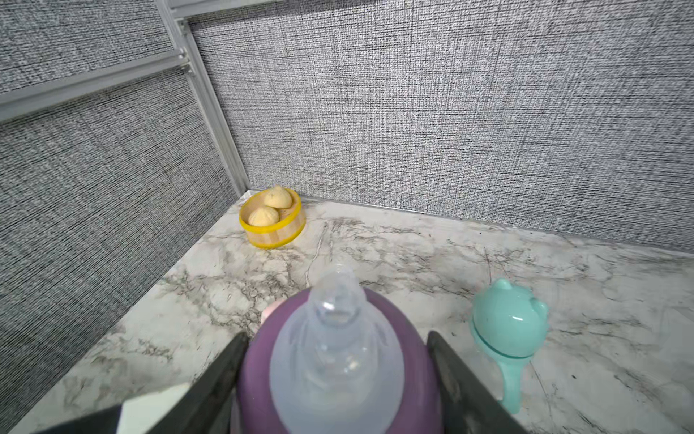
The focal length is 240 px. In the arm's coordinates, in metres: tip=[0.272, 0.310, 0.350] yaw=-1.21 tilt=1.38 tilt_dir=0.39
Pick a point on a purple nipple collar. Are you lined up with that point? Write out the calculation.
Purple nipple collar: pixel (255, 375)
Where the gripper would land if lowered straight down: below the image
Gap right in the image ≈ -0.024 m
Gap up in the image ≈ -0.013 m (measured parallel to the ground, though from here the point appears above the landing spot)
Image right, in the arm's axes = (cos(yaw), sin(yaw)) = (cos(-1.21), sin(-1.21)) = (0.353, -0.936)
Image up, in the arm's axes = (-sin(yaw), cos(yaw)) = (0.936, 0.353)
Move = gap right × image right + gap up × image up = -0.024 × (0.353, -0.936) + (-0.013) × (0.936, 0.353) = (-0.021, 0.018) m
New position = tip + move = (0.272, 0.310) + (-0.021, 0.018) = (0.251, 0.328) m
Distance to move = √((-0.021)² + 0.018²) = 0.028 m
Lined up (within 0.02 m)? 0.028 ≥ 0.02, so no
